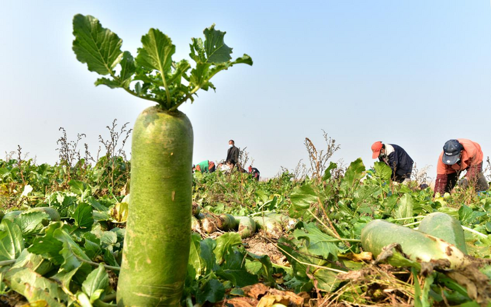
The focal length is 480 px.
true distance the plant stem @ 305,263 to the green radish in field @ 410,244: 239 millimetres
estimated 3D distance, the point at 95,30 to the point at 182,228: 377 millimetres
the green radish in field @ 410,244 range from camera: 927 millimetres
viewer distance to the plant stem @ 305,263: 1063 millimetres
deeper of the point at 95,30 and the point at 297,251: the point at 297,251
sensor-to-point at 139,146 distance: 862 millimetres
